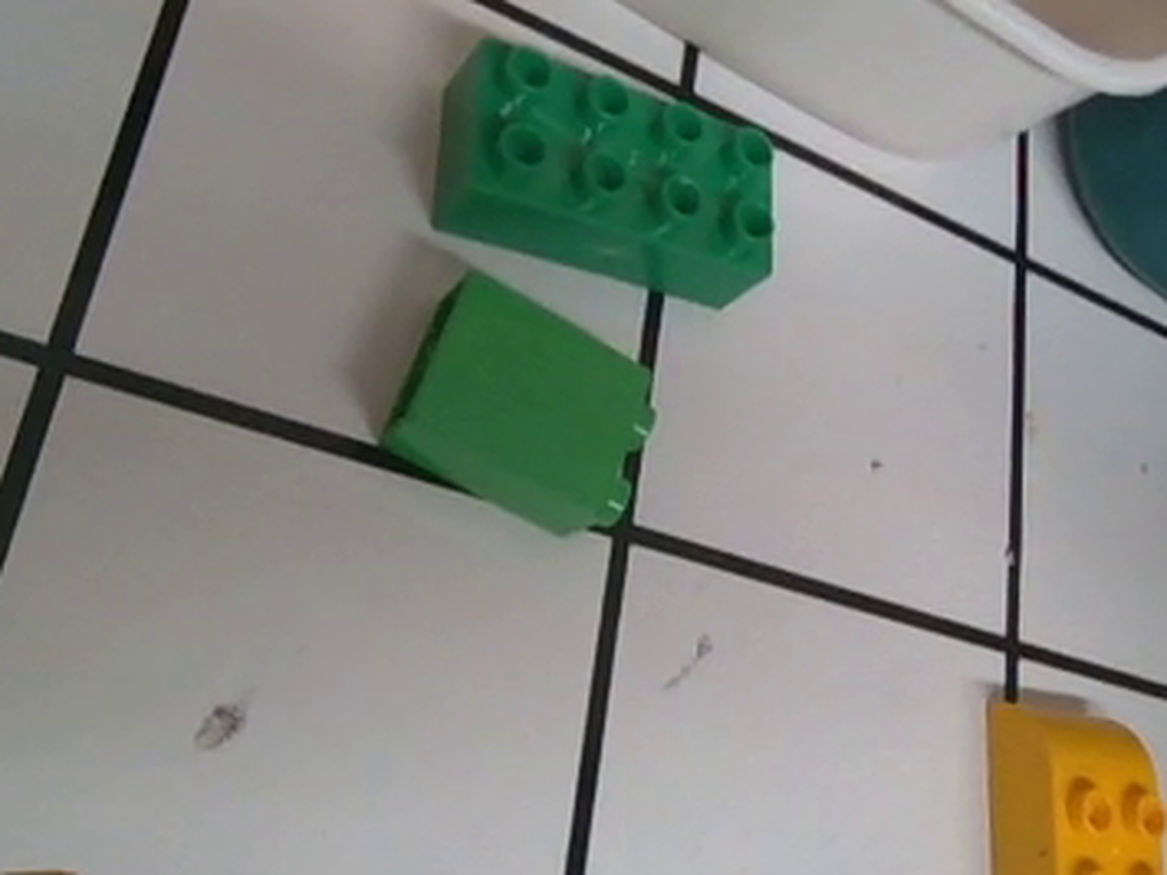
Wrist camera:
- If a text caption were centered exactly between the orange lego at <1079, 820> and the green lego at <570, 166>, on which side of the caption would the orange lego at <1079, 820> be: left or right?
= right
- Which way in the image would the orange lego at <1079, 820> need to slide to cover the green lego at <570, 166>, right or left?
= left
